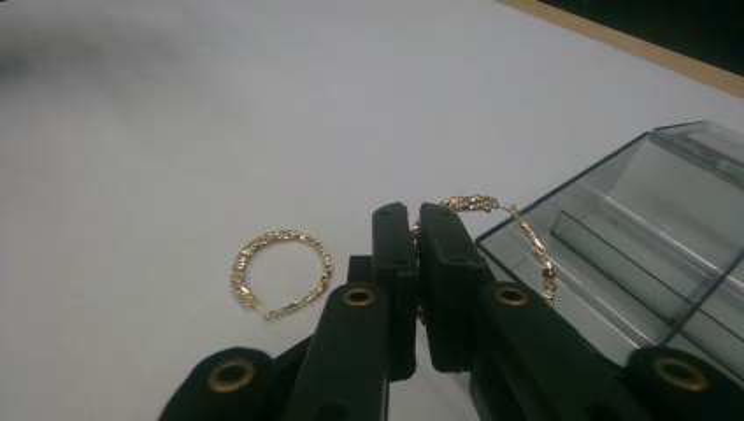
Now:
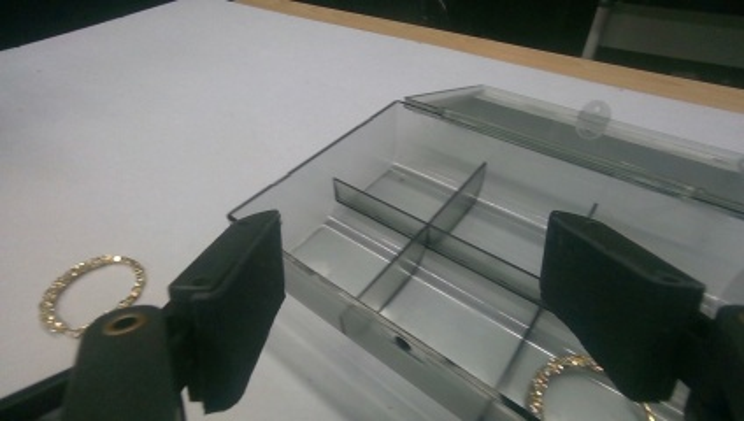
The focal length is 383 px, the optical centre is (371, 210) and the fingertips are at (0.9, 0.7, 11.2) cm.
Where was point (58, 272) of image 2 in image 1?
[244, 235]
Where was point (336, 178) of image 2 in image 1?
[564, 211]
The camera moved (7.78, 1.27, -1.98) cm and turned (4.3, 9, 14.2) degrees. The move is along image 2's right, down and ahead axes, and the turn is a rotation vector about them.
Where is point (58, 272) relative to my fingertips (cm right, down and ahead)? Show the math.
Same point in image 1: (244, 235)
Lens distortion: small
With the camera's turn undone = (244, 235) rotated by (-4.3, -9, -14.2) degrees = (187, 307)
Shift in x = 187 − 58 = 129 px
Pixels from centre = 187 − 371 = -184 px
Depth = (focal length × move right − pixels from centre × move ahead) ÷ shift = (383 × 7.78 − (-184) × (-1.98)) ÷ 129 = (2979.74 − 364.32) ÷ 129 = 2615.42 ÷ 129 = 20.3 cm
Right of the camera ≈ -16.8 cm
Down from the camera ≈ 3.3 cm
Offset = (right, down, depth) − fingertips = (-16.8, 3.3, 20.3) − (0.9, 0.7, 11.2) = (-17.7, 2.6, 9.1) cm
Is that point where the fingertips would close? no
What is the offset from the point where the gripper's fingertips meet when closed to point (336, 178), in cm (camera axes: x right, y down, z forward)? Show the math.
Same point in image 1: (564, 211)
Lens distortion: small
With the camera's turn undone = (564, 211) rotated by (-4.3, -9, -14.2) degrees = (492, 201)
Shift in x = 492 − 336 = 156 px
Pixels from centre = 492 − 371 = 121 px
Depth = (focal length × move right − pixels from centre × move ahead) ÷ shift = (383 × 7.78 − 121 × (-1.98)) ÷ 156 = (2979.74 − (-239.58)) ÷ 156 = 3219.32 ÷ 156 = 20.6 cm
Right of the camera = (x − centre x) × depth ÷ focal length = (336 − 371) × 20.6 ÷ 383 = -1.9 cm
Down from the camera = (y − centre y) × depth ÷ focal length = (178 − 210) × 20.6 ÷ 383 = -1.7 cm
Offset = (right, down, depth) − fingertips = (-1.9, -1.7, 20.6) − (0.9, 0.7, 11.2) = (-2.8, -2.4, 9.4) cm
Is that point where the fingertips would close? no
